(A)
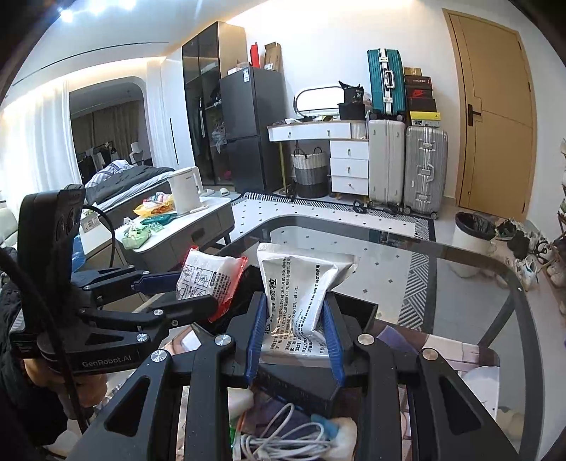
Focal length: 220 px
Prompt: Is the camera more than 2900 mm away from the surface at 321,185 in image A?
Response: nope

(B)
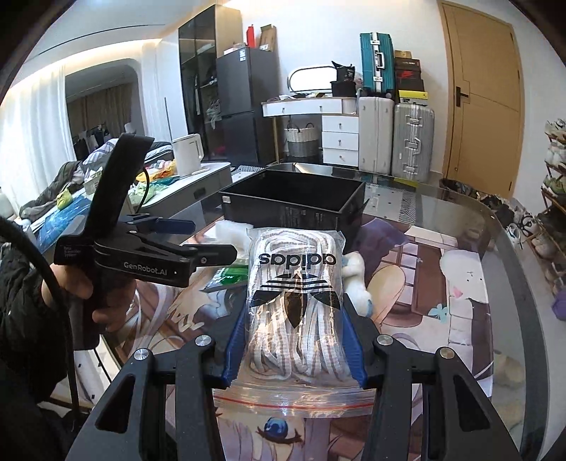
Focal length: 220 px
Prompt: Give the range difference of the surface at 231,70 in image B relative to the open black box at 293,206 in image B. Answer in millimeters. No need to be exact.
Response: With the open black box at 293,206 in image B set to zero depth, the surface at 231,70 in image B sits at 1514 mm.

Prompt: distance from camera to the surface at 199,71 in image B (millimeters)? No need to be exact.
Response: The surface at 199,71 in image B appears at a camera distance of 1978 mm.

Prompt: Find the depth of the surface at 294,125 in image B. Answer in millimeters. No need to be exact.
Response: The picture puts the surface at 294,125 in image B at a depth of 2149 mm.

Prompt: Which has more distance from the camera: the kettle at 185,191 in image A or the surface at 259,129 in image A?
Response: Comparing the surface at 259,129 in image A with the kettle at 185,191 in image A, the object at greater depth is the surface at 259,129 in image A.

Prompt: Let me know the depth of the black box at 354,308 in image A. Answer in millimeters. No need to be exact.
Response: The range from the camera to the black box at 354,308 in image A is 229 mm.

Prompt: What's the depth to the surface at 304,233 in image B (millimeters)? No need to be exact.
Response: From the lens, the surface at 304,233 in image B is about 146 mm away.

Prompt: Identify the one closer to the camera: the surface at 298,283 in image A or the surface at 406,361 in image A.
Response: For the surface at 298,283 in image A versus the surface at 406,361 in image A, closer to the camera is the surface at 406,361 in image A.

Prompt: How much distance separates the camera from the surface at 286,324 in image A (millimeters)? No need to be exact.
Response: The distance from the camera to the surface at 286,324 in image A comes out to 121 mm.

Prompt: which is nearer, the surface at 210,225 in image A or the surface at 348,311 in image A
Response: Of the surface at 348,311 in image A and the surface at 210,225 in image A, the one nearer the lens is the surface at 348,311 in image A.

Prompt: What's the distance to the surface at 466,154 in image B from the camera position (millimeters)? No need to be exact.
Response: The picture puts the surface at 466,154 in image B at a depth of 1575 mm.

